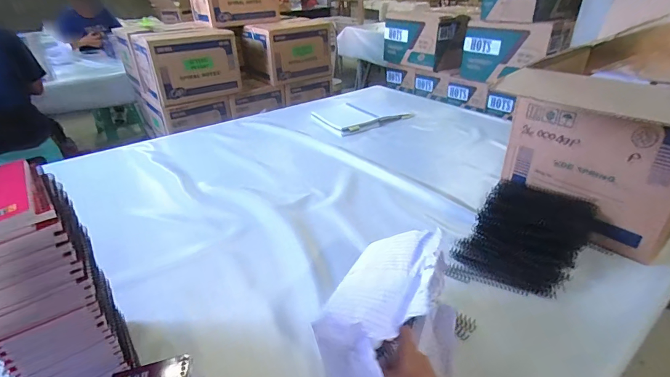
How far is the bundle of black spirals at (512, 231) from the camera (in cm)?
63.9
